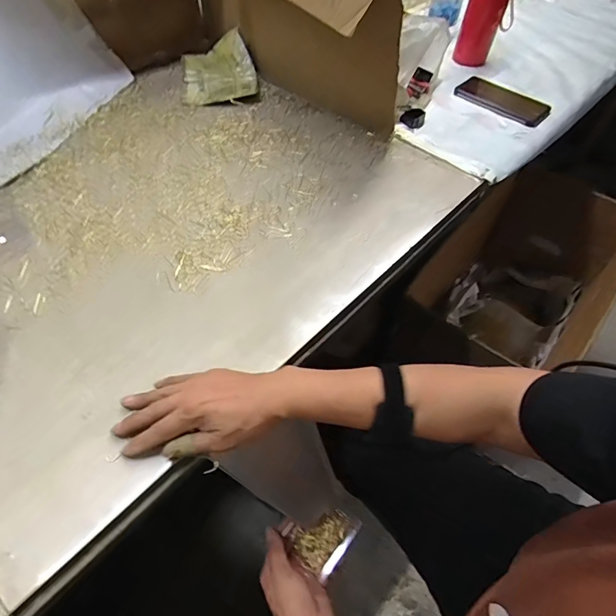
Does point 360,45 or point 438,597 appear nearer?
point 438,597

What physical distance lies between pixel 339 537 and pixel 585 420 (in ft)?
1.033

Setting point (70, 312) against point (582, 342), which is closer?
point (70, 312)

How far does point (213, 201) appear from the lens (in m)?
0.612

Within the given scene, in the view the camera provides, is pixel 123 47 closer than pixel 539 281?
Yes

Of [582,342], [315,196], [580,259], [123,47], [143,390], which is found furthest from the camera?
[580,259]

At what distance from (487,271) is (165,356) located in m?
1.197

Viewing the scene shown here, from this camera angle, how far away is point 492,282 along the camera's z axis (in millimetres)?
1381

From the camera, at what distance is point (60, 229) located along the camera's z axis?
1.889 ft

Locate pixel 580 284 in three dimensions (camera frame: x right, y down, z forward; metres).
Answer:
(0.807, -0.069, 1.233)

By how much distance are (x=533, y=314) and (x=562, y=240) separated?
243 mm

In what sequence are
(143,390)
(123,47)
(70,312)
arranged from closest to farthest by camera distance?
(143,390), (70,312), (123,47)

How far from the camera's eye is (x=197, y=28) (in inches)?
35.48

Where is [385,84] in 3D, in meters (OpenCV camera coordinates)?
(0.116, -0.336, 0.628)

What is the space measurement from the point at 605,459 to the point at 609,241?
3.722 feet

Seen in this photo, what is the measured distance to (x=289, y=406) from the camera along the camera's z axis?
1.232ft

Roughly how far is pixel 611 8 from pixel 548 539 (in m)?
1.422

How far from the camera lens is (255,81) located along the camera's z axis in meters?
0.799

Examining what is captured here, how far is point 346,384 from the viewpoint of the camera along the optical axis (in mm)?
382

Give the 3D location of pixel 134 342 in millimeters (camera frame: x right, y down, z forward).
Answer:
(-196, 39, 470)

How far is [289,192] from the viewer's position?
617mm

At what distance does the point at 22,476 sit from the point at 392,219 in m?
0.528

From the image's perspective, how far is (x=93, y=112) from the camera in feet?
2.473
